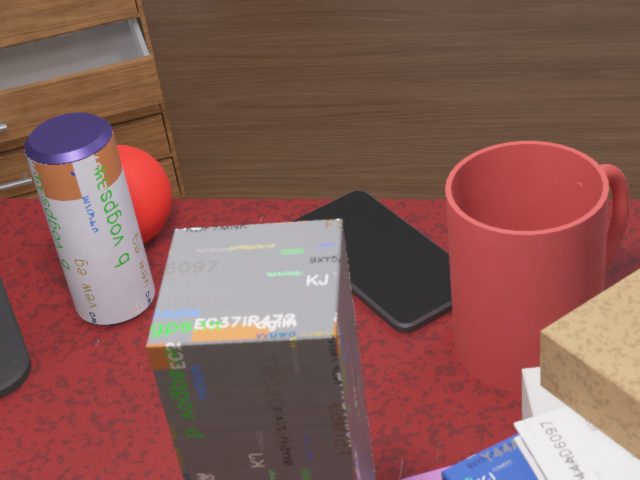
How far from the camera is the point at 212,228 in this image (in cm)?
48.5

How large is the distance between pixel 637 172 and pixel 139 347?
1.461 metres

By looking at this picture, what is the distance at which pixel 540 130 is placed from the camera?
84.51 inches

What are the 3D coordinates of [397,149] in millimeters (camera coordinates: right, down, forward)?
(145, -170, 2151)

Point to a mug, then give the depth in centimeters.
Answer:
(526,265), 59.6 centimeters

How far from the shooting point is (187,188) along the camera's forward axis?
6.987 ft

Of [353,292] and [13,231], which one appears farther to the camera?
[13,231]

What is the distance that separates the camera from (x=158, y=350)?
1.419ft

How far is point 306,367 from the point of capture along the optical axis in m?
0.434

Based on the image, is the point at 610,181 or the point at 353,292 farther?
the point at 353,292

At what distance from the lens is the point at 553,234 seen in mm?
584

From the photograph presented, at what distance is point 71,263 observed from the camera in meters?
0.710

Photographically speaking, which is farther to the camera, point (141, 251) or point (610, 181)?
point (141, 251)

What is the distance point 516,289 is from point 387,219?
0.190 metres

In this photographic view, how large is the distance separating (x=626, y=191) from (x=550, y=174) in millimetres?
48

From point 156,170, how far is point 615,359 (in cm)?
43.4

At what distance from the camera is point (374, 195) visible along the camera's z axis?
2044 millimetres

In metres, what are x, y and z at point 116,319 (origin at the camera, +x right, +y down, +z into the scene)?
(-0.130, 0.051, 0.734)
